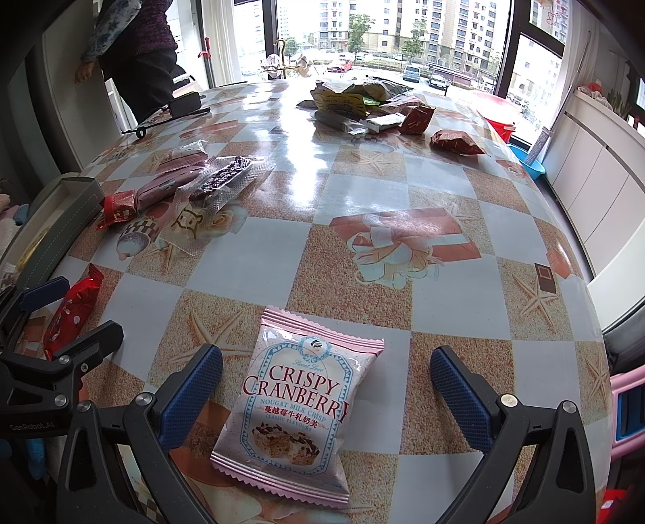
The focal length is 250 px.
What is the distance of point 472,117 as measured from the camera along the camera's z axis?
335mm

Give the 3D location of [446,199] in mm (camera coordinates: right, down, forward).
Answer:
(100, -62, 180)

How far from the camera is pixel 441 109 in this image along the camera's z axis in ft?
1.125

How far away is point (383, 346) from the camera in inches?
4.14

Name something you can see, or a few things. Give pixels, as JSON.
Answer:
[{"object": "red packet", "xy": [71, 312]}]

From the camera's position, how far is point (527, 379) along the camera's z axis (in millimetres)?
96

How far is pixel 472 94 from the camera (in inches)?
42.68

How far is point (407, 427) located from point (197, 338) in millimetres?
112

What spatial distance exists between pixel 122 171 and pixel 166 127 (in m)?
0.148

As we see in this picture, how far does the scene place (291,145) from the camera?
230mm

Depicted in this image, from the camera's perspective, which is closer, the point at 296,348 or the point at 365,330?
the point at 296,348

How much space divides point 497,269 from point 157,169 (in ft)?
0.994

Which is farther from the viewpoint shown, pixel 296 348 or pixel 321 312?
pixel 321 312

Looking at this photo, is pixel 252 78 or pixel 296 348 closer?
pixel 296 348

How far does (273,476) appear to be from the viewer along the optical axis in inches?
2.77

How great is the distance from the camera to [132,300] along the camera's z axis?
128 mm

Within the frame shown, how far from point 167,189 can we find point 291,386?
0.650ft

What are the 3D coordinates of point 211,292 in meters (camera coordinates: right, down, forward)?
(-0.066, 0.010, 0.133)
